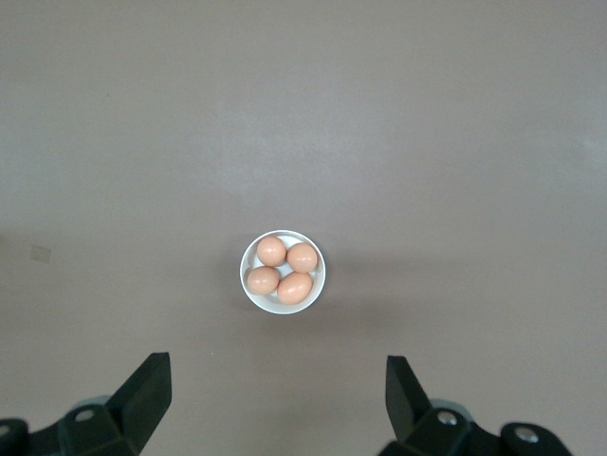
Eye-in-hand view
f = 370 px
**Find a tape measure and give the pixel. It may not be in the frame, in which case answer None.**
None

